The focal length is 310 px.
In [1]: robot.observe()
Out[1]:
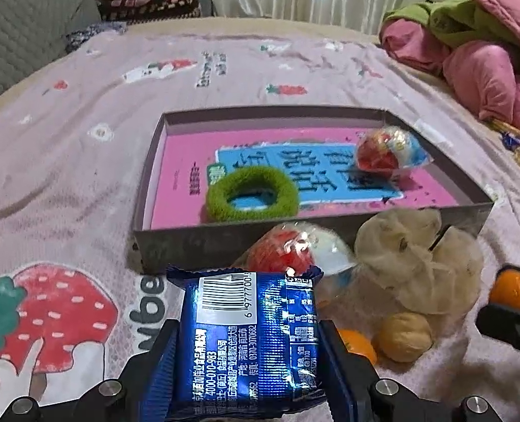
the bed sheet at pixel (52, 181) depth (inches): 10.9
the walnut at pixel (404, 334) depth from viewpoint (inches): 6.1
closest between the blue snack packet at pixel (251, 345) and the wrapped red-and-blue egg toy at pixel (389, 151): blue snack packet
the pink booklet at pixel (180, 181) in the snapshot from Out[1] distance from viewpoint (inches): 11.1
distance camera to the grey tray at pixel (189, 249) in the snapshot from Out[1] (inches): 7.7
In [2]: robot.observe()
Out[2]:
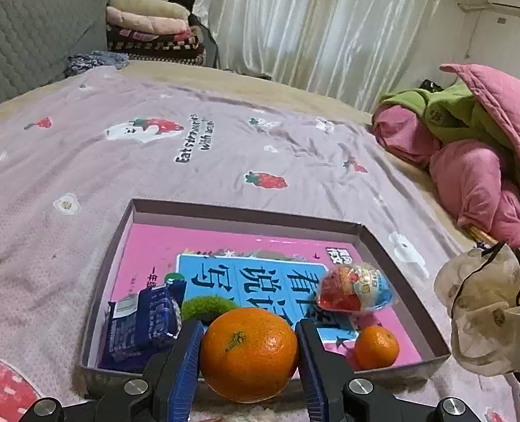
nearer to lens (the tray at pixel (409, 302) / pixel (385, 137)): tray at pixel (409, 302)
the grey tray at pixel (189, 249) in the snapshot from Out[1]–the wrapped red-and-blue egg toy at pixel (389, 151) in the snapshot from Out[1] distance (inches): 7.9
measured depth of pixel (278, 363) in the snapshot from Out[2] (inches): 3.8
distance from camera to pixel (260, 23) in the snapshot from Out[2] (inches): 92.9
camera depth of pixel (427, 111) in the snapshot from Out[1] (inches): 20.1
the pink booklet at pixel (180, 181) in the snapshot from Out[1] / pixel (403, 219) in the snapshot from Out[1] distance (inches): 7.7
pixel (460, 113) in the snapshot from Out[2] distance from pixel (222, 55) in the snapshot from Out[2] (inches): 84.8
